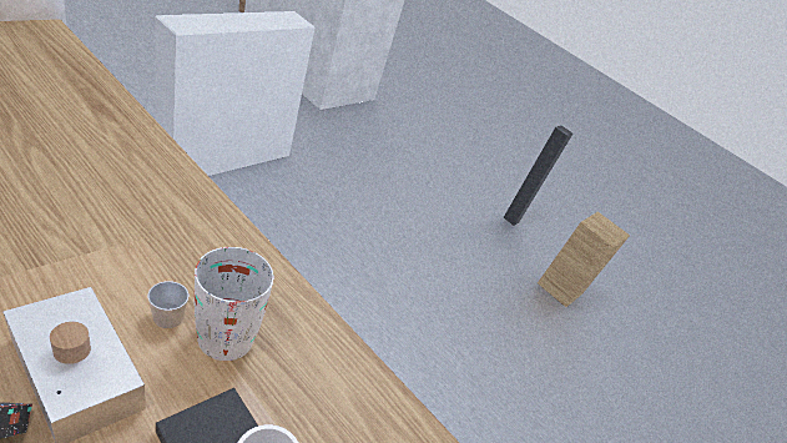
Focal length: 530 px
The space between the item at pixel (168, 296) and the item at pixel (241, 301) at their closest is 1.7 cm.
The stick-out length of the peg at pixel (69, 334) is 2.9 cm.
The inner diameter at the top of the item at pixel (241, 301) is 9.0 cm.
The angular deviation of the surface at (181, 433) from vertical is 90 degrees.
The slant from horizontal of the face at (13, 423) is 90 degrees.
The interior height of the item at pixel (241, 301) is 12.9 cm.
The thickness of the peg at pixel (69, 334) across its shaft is 3.8 cm.
